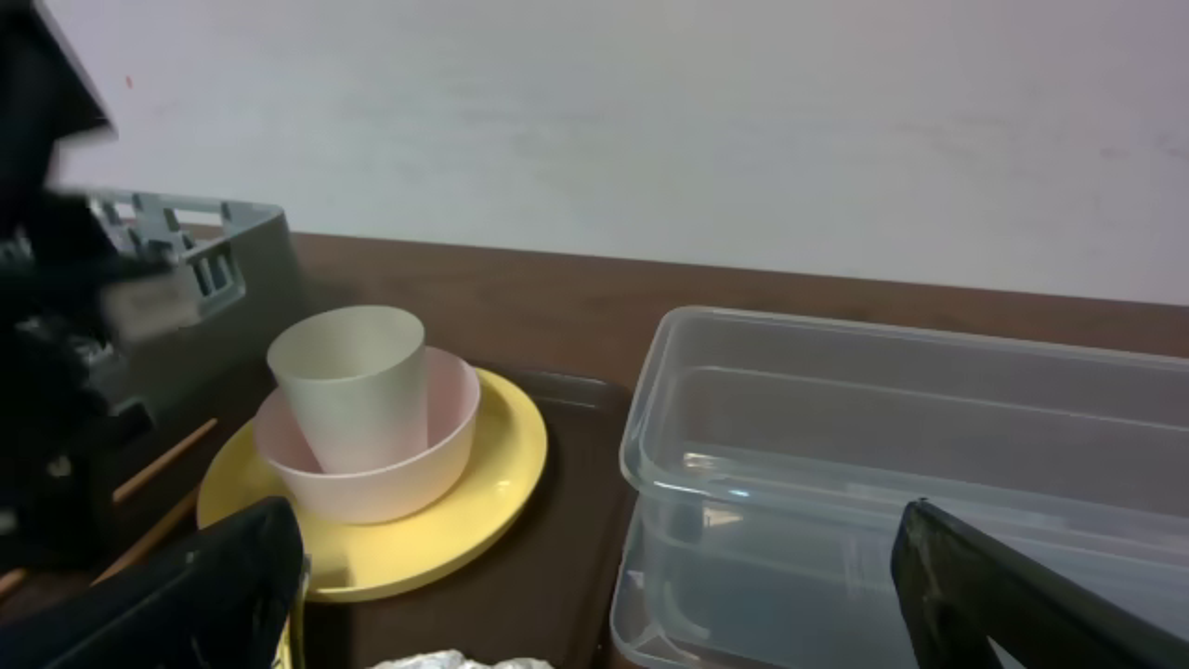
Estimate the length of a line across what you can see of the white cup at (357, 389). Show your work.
Actual size ≈ 6.5 cm
Edge pixels: (285, 394), (426, 385)
Size in the image = √((426 - 285)² + (394 - 385)²) = 141 px
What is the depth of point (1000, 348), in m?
0.281
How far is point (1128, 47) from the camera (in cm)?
45.5
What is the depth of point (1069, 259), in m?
0.533
